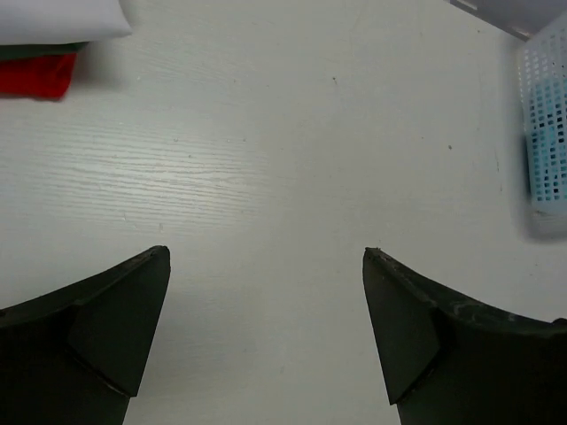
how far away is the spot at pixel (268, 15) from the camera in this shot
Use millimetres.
375 millimetres
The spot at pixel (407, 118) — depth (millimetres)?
457 millimetres
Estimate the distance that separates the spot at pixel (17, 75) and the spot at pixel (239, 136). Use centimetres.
18.6 centimetres
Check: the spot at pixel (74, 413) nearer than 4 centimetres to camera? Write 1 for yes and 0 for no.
0
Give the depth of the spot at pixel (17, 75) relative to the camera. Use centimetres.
26.2 centimetres
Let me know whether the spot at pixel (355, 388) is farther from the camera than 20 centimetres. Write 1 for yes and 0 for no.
1
